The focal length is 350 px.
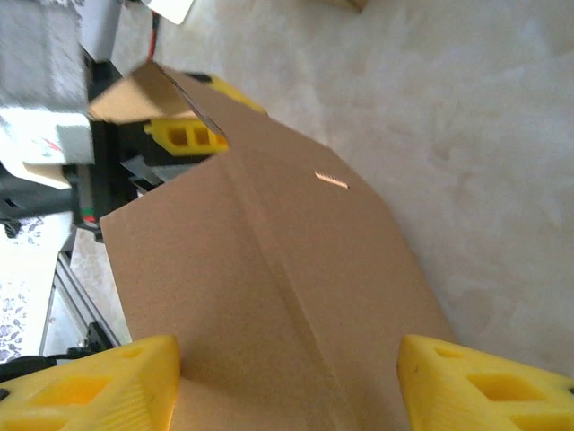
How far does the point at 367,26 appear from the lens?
264 mm

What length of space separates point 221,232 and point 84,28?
66.9 cm

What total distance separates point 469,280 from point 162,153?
0.616 ft

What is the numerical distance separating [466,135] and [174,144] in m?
0.172

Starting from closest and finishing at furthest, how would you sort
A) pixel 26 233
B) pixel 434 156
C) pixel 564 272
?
1. pixel 564 272
2. pixel 434 156
3. pixel 26 233

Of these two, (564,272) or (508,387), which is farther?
(564,272)

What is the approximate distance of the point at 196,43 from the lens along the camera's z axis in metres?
0.410

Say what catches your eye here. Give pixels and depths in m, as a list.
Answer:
- creased panel (266,271): 0.084 m

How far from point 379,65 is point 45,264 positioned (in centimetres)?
72.0

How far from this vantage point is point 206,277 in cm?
9.2

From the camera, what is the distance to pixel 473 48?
215 millimetres

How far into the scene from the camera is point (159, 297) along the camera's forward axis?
9.9 centimetres

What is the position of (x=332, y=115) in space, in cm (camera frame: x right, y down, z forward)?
(3.6, -8.3, 28.2)

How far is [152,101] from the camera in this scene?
0.169 meters

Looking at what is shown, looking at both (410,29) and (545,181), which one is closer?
(545,181)

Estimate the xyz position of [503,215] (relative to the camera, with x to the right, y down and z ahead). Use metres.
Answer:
(0.124, -0.002, 0.201)

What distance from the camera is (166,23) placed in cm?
45.8

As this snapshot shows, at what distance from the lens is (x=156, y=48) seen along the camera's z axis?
473 mm
